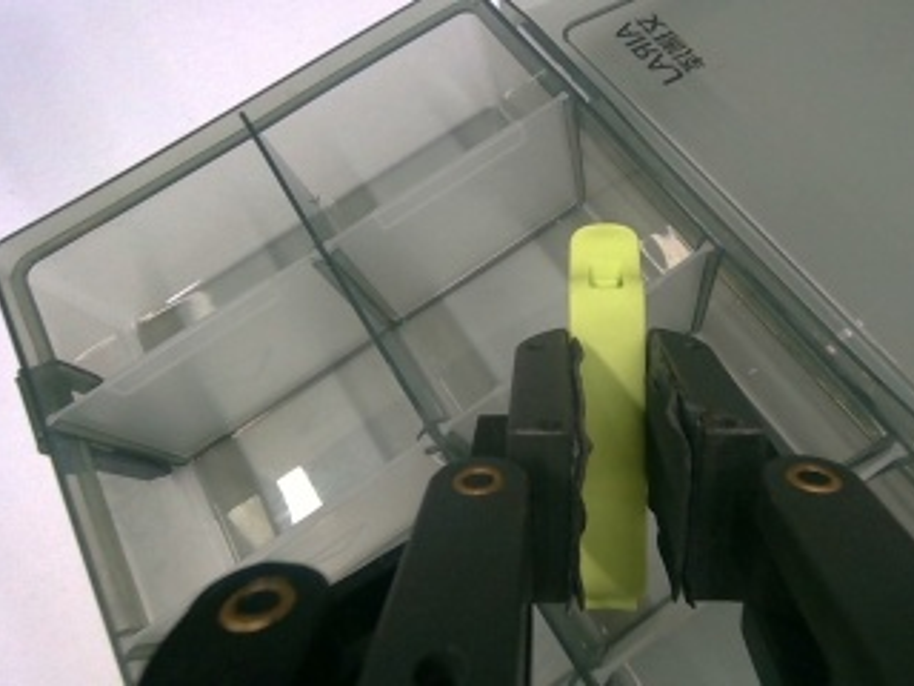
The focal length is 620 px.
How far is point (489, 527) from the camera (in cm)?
6.2
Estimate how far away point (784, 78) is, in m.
0.174
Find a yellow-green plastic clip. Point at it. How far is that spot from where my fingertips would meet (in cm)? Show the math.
Where the fingertips would meet: at (601, 390), depth ≈ 11.2 cm
Yellow-green plastic clip: at (606, 415), depth ≈ 9.3 cm
Ahead = object depth - fingertip depth = 9.3 - 11.2 = -1.9 cm
Right of the fingertips ≈ -0.1 cm
Down from the fingertips ≈ 0.2 cm
Total distance = √(ahead² + right² + down²) = √((-1.9)² + (-0.1)² + 0.2²) = 1.9 cm
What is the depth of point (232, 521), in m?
0.153
